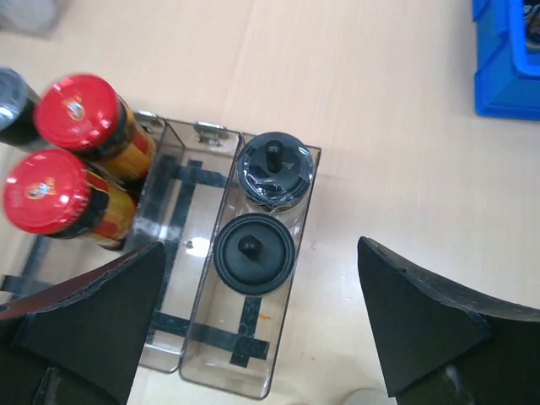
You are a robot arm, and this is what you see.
the fingertips are the origin. camera axes are x right, y down, z forward. where is the red-lidded jar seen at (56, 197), in meters?
Answer:
[-0.151, -0.024, 0.090]
position of the dark round lid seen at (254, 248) wrt camera, x right, y down, z forward, units meters?
Answer:
[-0.011, 0.028, 0.218]
